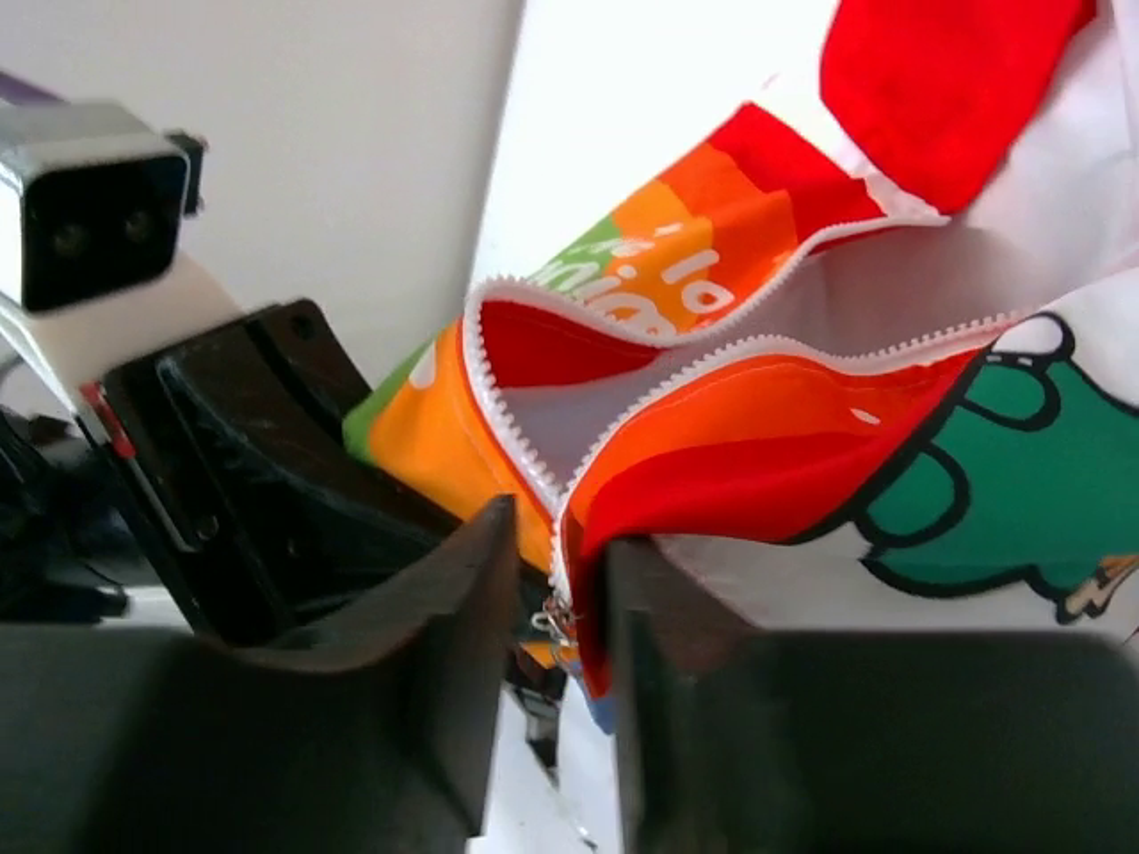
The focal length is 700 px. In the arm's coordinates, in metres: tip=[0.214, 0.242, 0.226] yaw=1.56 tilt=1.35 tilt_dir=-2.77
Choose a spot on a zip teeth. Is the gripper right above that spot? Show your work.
Zip teeth: pixel (534, 445)
Where the gripper would land: (1061, 551)
Offset right in the picture ≈ -0.020 m
Offset up in the picture ≈ 0.020 m
Picture right, in the arm's axes = (cos(yaw), sin(yaw)) = (cos(1.56), sin(1.56)) = (0.011, 1.000)
Picture up, in the arm's axes = (-sin(yaw), cos(yaw)) = (-1.000, 0.011)
Move = offset right × picture right + offset up × picture up = -0.020 × (0.011, 1.000) + 0.020 × (-1.000, 0.011) = (-0.020, -0.020) m
Target = tip + move = (0.214, 0.242) + (-0.020, -0.020) = (0.194, 0.222) m
Distance to move = √((-0.020)² + (-0.020)²) = 0.028 m
Lined up (within 0.02 m)? 0.028 ≥ 0.02, so no
